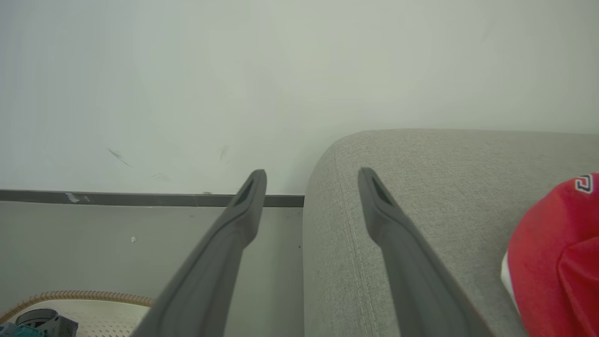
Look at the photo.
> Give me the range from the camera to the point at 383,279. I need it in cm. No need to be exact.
Somewhere near 19 cm.
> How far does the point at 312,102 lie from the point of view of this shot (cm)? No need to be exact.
That's 46 cm.
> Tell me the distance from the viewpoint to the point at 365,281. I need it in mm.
The camera is 191 mm from the point at 365,281.
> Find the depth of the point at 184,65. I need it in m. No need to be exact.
About 0.40 m.
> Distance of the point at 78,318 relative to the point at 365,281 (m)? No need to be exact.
They're about 0.41 m apart.
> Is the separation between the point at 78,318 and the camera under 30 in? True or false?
True.
